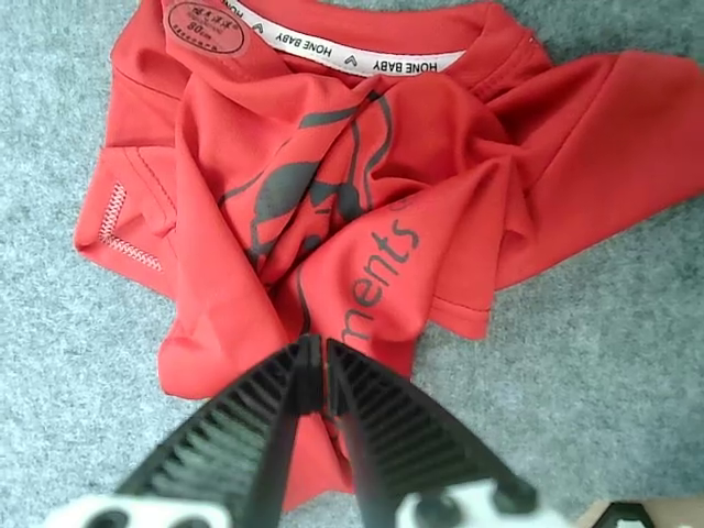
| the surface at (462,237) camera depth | 17.7 centimetres |
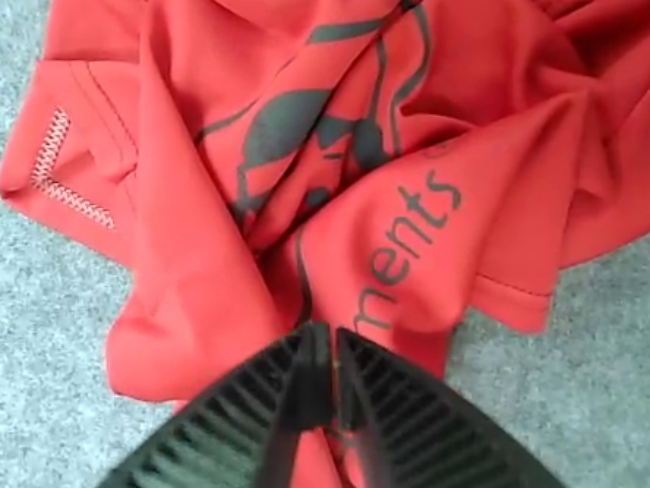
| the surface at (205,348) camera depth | 19.5 centimetres |
